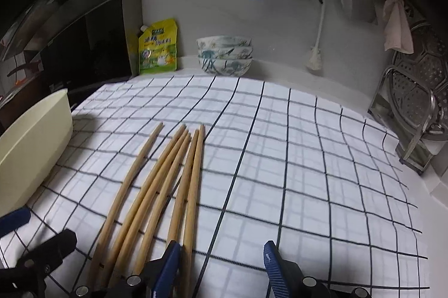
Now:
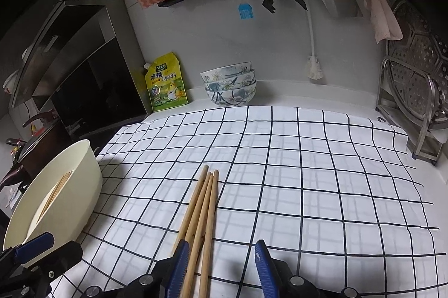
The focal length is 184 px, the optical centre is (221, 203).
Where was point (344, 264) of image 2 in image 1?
[329, 248]
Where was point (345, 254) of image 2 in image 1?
[329, 236]
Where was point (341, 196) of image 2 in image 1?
[327, 177]
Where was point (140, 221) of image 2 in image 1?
[102, 174]
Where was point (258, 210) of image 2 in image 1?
[236, 175]
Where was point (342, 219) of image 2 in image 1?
[327, 200]
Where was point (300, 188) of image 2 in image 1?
[285, 161]
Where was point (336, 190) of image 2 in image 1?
[322, 170]
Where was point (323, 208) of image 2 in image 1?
[308, 185]
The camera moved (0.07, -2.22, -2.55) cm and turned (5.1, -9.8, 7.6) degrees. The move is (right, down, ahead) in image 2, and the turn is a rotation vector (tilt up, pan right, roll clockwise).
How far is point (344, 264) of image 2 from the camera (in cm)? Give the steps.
Same point in image 1: (329, 248)
Lens distortion: too large to triangulate
Depth ~ 13.3 cm
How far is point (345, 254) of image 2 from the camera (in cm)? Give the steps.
Same point in image 1: (329, 236)
Lens distortion: too large to triangulate
Depth ~ 13.9 cm
